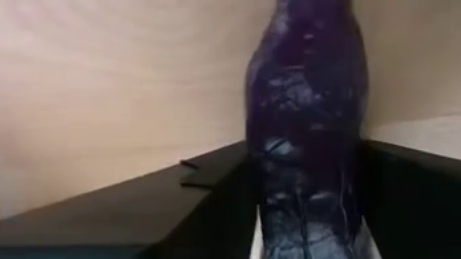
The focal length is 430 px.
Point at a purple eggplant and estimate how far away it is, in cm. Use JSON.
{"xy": [307, 96], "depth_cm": 8.6}
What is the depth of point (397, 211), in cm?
8.4
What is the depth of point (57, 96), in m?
0.113
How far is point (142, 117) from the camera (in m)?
0.113
